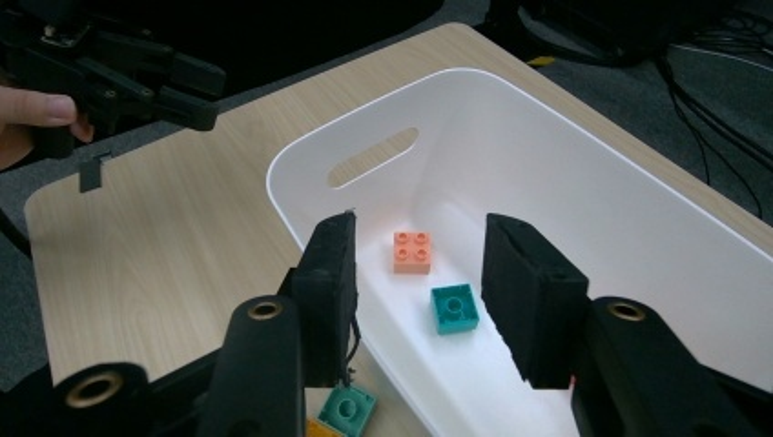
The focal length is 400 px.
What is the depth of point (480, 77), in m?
0.28
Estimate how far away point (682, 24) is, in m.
1.48
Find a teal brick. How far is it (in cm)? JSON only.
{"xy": [453, 306], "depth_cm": 31.6}
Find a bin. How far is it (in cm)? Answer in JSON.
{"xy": [584, 192], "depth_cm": 26.5}
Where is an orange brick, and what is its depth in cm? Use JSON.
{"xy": [412, 252], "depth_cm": 34.5}
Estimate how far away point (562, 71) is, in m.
1.54
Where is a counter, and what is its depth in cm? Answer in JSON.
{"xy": [164, 264], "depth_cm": 36.5}
